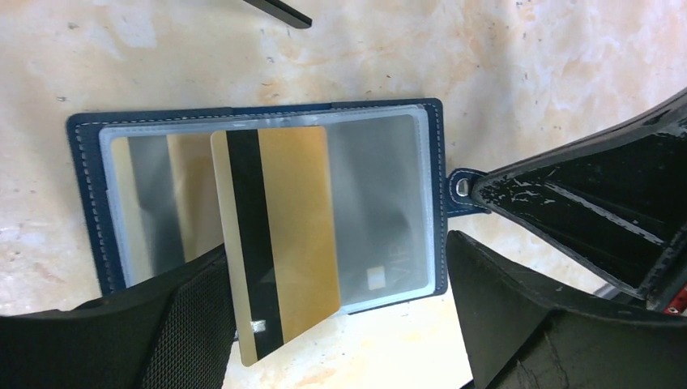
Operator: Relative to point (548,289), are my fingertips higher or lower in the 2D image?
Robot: higher
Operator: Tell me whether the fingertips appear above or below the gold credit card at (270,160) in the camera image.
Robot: below
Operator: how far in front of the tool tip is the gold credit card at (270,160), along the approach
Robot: 0.8 centimeters
